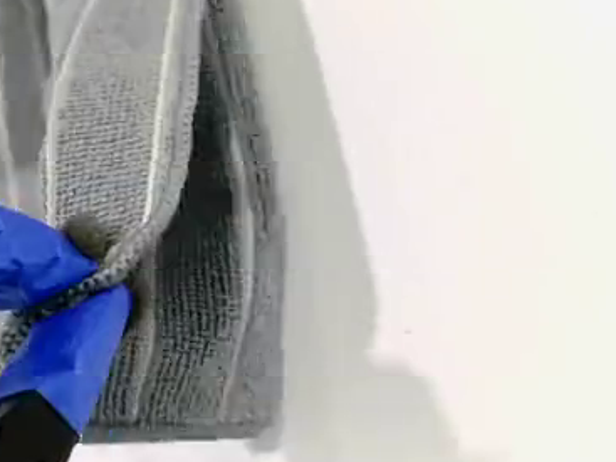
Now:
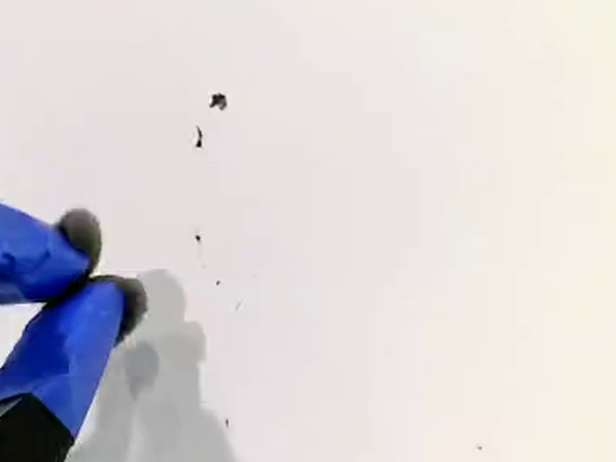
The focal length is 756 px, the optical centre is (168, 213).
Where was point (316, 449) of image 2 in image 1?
out of view
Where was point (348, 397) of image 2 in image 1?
out of view
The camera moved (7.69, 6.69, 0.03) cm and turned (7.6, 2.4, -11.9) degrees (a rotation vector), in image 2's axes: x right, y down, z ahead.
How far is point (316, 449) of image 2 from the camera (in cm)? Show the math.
Match in image 1: out of view, so can't triangulate
Estimated depth ≈ 14.4 cm
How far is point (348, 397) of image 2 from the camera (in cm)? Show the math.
Match in image 1: out of view, so can't triangulate
Estimated depth ≈ 14.2 cm
